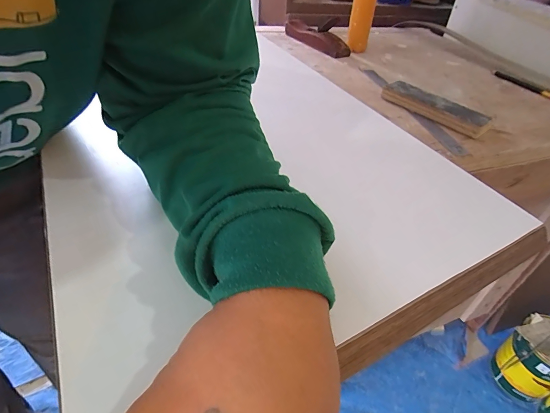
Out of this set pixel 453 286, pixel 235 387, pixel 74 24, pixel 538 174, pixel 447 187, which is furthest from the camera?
pixel 538 174

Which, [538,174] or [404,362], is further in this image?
[404,362]

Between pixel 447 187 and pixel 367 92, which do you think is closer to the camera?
pixel 447 187

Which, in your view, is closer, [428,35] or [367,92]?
[367,92]

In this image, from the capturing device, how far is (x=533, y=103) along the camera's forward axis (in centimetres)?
63.1

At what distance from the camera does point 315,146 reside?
0.575m

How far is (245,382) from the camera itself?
0.141m

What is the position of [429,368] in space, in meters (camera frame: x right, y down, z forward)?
(0.471, 0.492, 0.964)

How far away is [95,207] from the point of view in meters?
0.299

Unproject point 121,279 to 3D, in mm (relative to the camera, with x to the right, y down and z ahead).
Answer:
(-106, 51, 243)

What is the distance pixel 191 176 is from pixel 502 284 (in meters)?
0.963

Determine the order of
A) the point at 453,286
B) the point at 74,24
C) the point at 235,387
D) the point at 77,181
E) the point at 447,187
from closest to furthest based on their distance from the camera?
the point at 235,387
the point at 74,24
the point at 453,286
the point at 77,181
the point at 447,187

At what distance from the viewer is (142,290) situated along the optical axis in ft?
0.780

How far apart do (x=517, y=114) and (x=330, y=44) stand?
1.318 feet

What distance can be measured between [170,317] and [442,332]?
1041mm

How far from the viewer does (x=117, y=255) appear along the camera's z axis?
0.259 m

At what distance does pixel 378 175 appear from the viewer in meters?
0.496

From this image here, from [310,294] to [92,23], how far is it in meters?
0.216

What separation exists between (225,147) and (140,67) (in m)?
0.094

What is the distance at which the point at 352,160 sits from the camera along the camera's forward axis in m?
0.529

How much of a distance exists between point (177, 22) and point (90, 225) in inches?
6.70

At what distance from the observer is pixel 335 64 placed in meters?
0.691

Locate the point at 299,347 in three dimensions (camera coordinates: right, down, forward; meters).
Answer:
(0.012, 0.065, 0.151)
